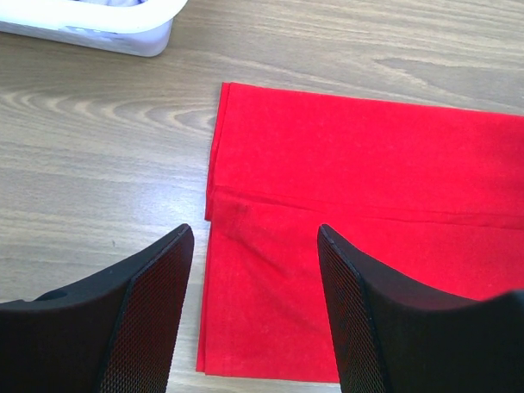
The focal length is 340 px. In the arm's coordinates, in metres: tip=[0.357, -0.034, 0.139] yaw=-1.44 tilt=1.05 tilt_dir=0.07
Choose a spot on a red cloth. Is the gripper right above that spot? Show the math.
Red cloth: at (433, 188)
Spot straight below the gripper: (244, 240)
Error right in the picture ~ 0.160 m
Error up in the picture ~ 0.043 m
Picture right, in the arm's axes = (cos(yaw), sin(yaw)) = (cos(-1.44), sin(-1.44)) = (0.130, -0.991)
Picture up, in the arm's axes = (-sin(yaw), cos(yaw)) = (0.991, 0.130)
Move = error right * picture right + error up * picture up = 0.160 * (0.130, -0.991) + 0.043 * (0.991, 0.130) = (0.063, -0.153) m
Target = tip + move = (0.357, -0.034) + (0.063, -0.153) = (0.420, -0.187) m
Distance to move = sqrt(0.063**2 + (-0.153)**2) = 0.165 m
Lined up (within 0.02 m)? 0.165 >= 0.02, so no
